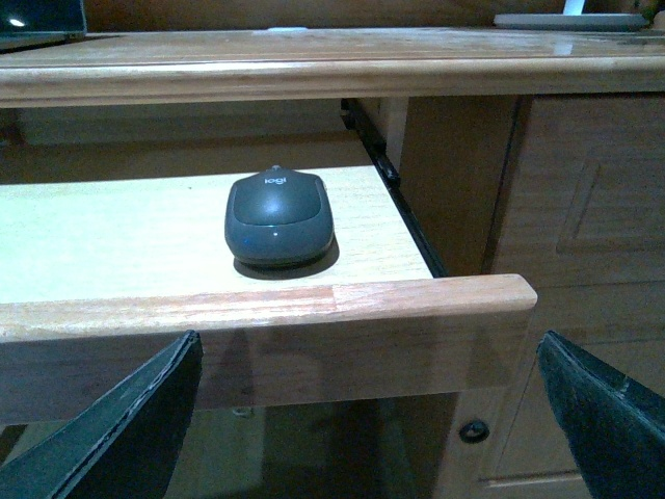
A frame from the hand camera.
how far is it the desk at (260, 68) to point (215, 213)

The desk at (260, 68) and point (215, 213) are 0.113 meters apart.

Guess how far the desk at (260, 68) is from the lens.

Seen from the camera, the desk at (260, 68) lies at a depth of 0.300 meters.

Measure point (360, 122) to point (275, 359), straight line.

The actual distance between point (360, 122) and point (275, 359) is close to 0.277 meters.

